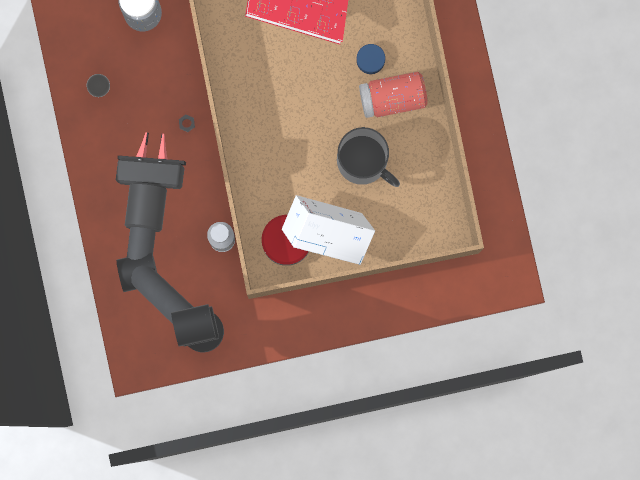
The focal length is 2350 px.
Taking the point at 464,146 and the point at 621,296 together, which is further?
the point at 621,296

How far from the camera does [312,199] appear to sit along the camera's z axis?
4.013 metres

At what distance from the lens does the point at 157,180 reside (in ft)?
12.424

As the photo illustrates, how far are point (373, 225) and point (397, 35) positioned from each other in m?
0.331

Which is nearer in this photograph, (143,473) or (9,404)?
(9,404)

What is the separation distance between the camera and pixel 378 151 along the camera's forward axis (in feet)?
13.178

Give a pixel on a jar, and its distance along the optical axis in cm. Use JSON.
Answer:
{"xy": [393, 95], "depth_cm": 396.5}

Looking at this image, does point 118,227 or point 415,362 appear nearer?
point 118,227

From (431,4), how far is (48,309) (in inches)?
52.13

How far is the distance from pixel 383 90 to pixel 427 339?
1029mm

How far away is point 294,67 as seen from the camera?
4032mm

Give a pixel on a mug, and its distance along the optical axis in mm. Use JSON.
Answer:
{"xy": [364, 157], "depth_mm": 4016}

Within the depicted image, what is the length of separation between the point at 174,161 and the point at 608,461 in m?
1.475

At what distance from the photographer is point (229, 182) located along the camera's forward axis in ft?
12.912

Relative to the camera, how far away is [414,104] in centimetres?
397.6

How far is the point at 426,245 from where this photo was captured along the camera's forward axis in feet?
13.149

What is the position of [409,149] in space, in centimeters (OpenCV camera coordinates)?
(15.3, -15.5, 402.1)

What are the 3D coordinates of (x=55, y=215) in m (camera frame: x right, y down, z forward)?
(-0.552, -0.051, 4.897)

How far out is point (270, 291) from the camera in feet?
12.846
